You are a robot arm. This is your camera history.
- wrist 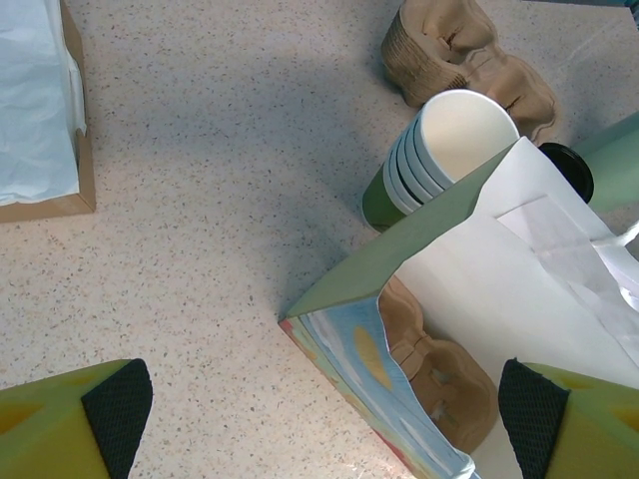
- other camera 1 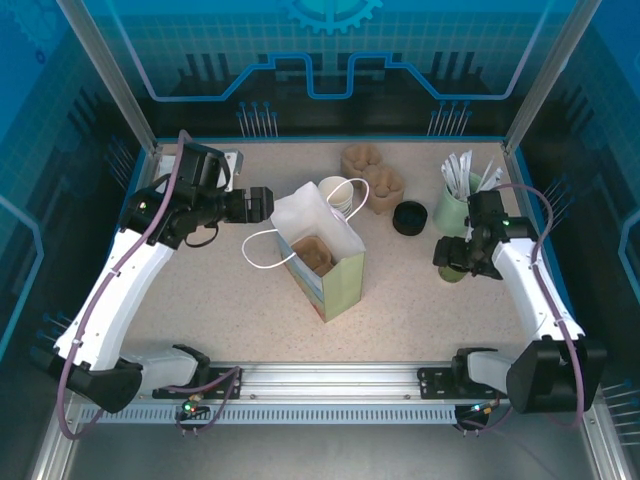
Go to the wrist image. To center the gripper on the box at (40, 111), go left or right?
left
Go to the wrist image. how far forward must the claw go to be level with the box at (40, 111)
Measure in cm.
approximately 27.1 cm
